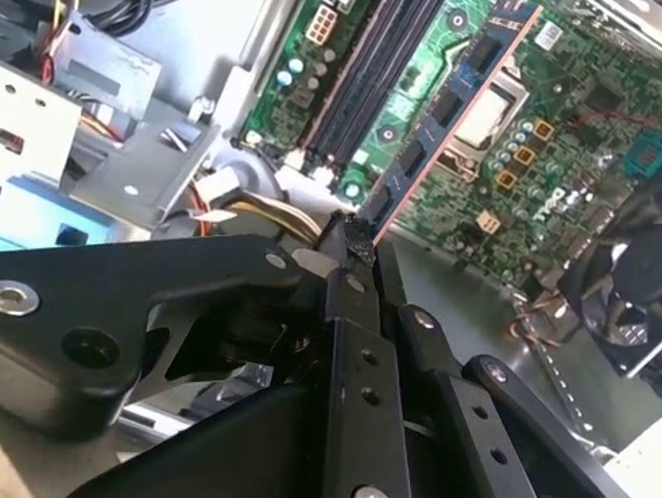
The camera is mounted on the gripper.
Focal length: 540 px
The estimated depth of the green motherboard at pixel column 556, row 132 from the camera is 34.0 centimetres.
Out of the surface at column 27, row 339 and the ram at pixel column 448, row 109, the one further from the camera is the ram at pixel column 448, row 109.
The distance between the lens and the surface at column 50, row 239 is 20.2 centimetres.
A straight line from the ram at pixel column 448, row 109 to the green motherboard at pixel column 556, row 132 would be 21.2 centimetres long.
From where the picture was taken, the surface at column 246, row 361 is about 11.1 centimetres away.
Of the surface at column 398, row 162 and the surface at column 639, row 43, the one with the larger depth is the surface at column 639, row 43.
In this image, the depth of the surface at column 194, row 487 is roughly 6.2 centimetres.
